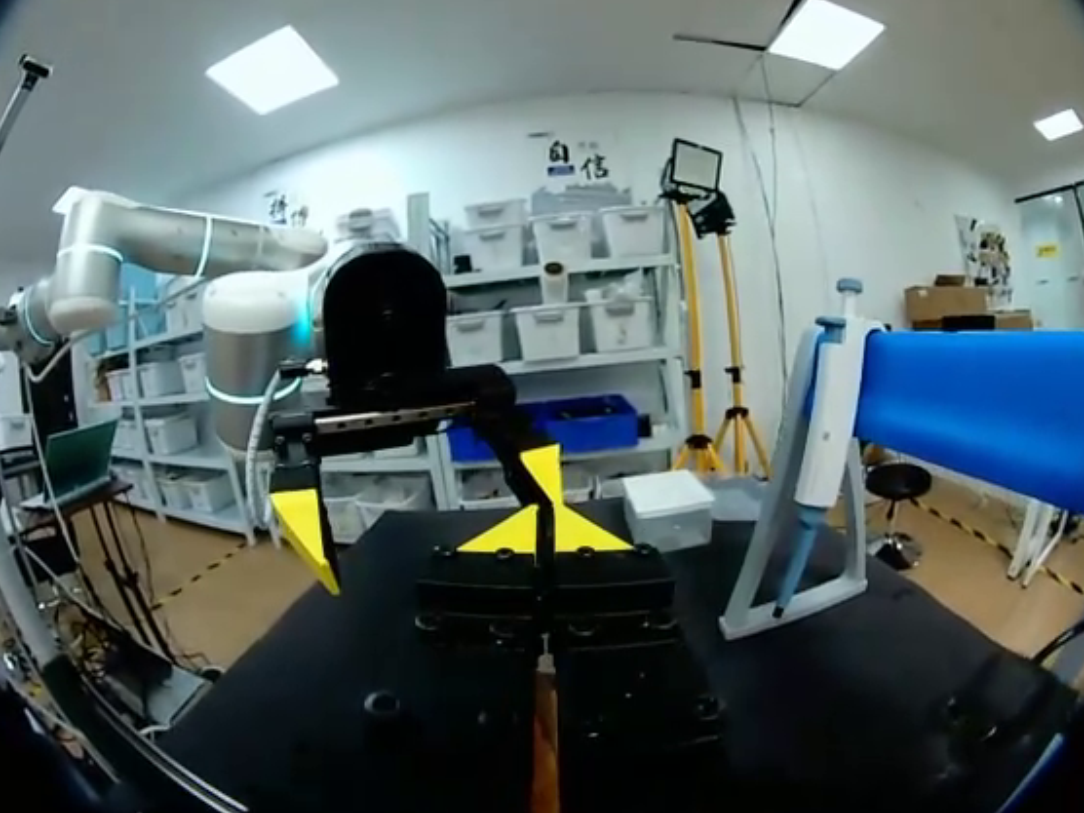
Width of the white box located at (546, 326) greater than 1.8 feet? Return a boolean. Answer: False
